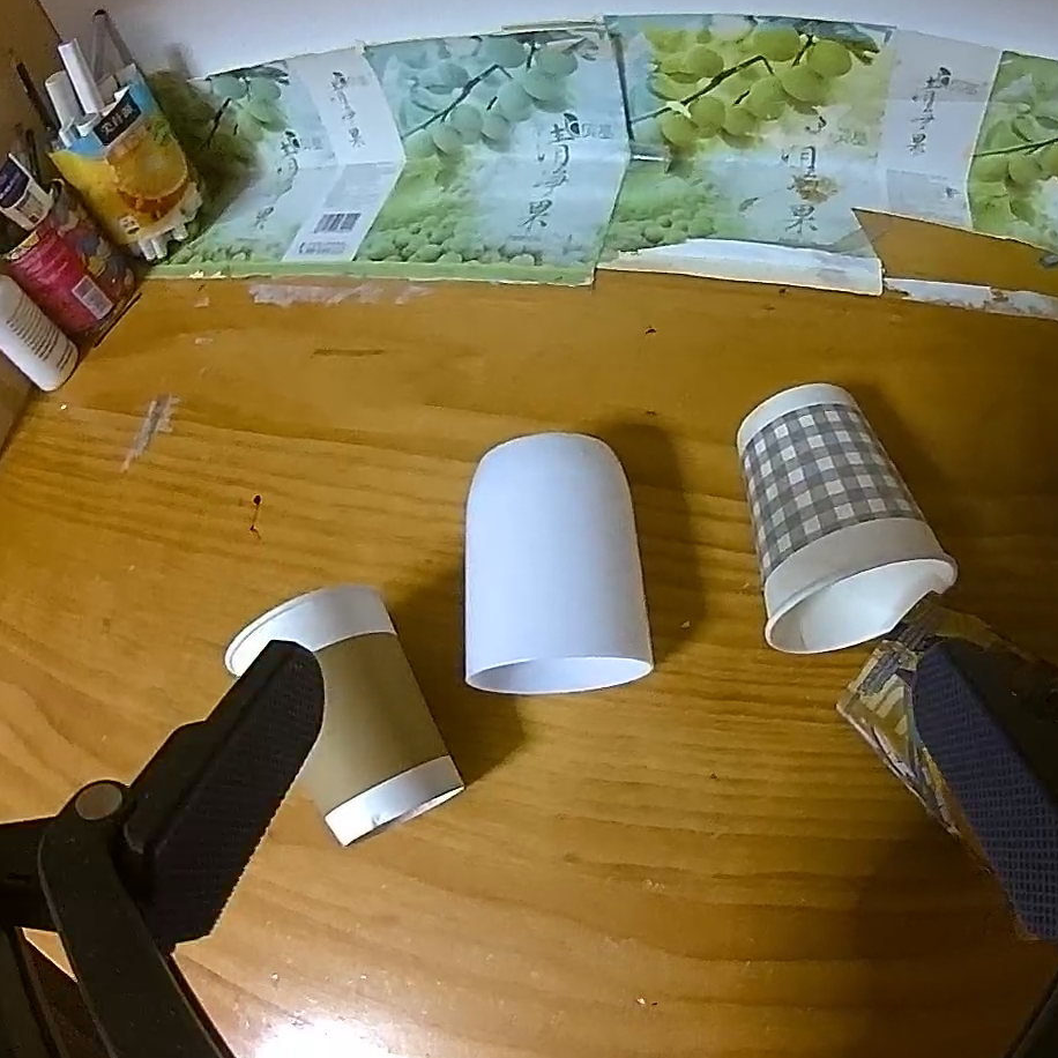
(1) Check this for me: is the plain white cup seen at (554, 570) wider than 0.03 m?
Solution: yes
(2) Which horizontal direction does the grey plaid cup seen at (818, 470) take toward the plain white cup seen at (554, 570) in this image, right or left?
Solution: left
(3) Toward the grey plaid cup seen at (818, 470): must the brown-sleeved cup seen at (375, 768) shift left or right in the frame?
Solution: right
